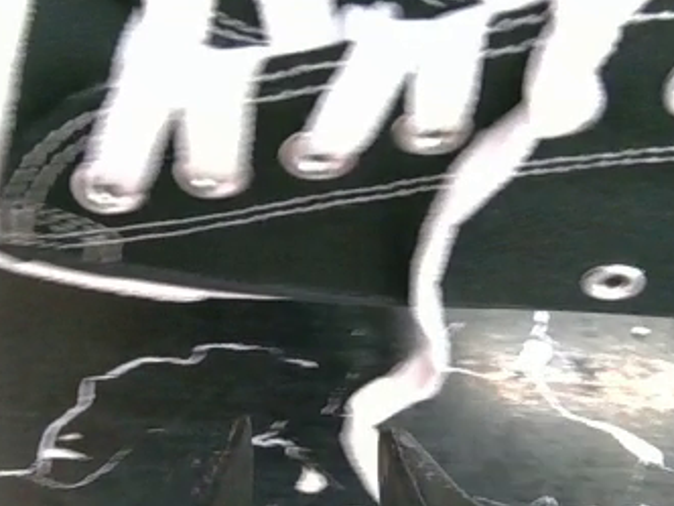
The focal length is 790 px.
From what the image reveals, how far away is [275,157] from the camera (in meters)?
0.116

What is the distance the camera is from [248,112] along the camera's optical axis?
0.367ft

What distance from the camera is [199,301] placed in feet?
0.559

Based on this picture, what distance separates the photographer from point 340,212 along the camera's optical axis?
0.418ft

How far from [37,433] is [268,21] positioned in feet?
0.364

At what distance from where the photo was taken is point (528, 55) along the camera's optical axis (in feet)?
0.328

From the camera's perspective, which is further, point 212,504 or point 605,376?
point 605,376

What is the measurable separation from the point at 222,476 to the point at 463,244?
5.3 centimetres

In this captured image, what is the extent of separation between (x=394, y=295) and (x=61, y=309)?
0.252 ft

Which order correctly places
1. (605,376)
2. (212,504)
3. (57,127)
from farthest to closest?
(605,376)
(57,127)
(212,504)

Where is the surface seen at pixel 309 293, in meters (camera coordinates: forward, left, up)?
(0.140, 0.005, -0.007)

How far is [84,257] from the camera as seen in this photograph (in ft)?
0.444

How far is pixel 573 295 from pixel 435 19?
0.055 metres

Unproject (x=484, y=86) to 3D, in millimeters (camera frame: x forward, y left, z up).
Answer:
(103, -19, 21)

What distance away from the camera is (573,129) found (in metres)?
0.101

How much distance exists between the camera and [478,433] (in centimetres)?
17.5

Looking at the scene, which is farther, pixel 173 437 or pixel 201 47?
pixel 173 437

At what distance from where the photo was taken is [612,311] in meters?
0.136

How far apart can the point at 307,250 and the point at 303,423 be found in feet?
0.185

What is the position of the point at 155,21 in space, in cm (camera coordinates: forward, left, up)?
(11.9, 2.7, 3.3)

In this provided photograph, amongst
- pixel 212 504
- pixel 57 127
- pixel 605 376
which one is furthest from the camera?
pixel 605 376

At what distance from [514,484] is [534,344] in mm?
33
